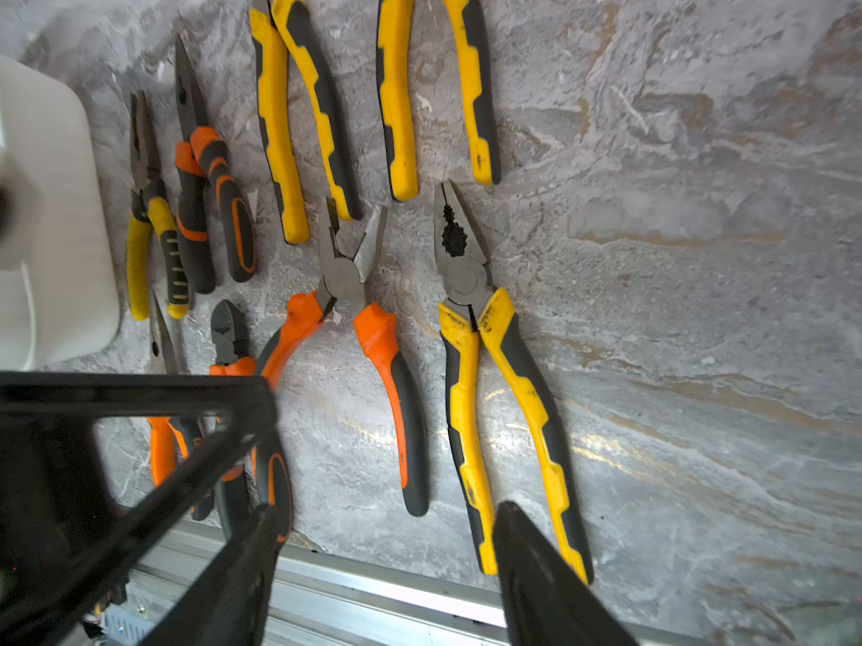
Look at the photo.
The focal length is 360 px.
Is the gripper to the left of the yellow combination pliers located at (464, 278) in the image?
yes

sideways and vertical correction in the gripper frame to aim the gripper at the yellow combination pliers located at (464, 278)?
3.2 centimeters to the right, then 3.0 centimeters up

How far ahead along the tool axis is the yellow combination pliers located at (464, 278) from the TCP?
approximately 9.4 centimeters

